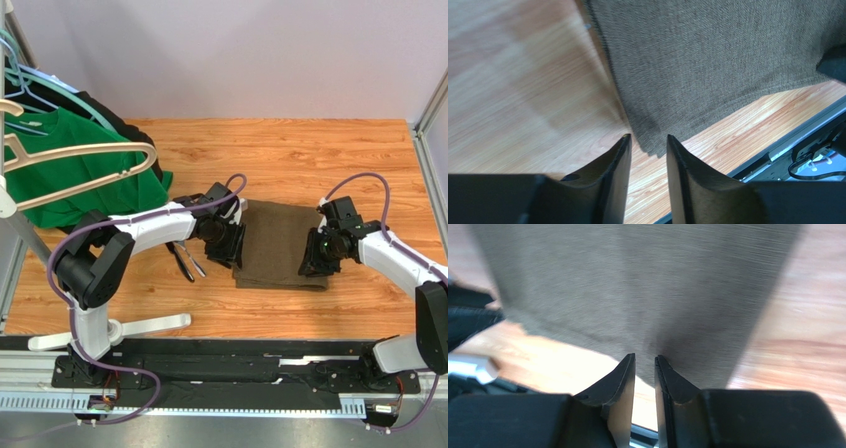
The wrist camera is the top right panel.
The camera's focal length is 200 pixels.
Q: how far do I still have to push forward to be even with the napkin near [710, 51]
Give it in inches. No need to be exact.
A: ~2 inches
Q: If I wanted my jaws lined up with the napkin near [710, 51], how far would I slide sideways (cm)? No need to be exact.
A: Right by 4 centimetres
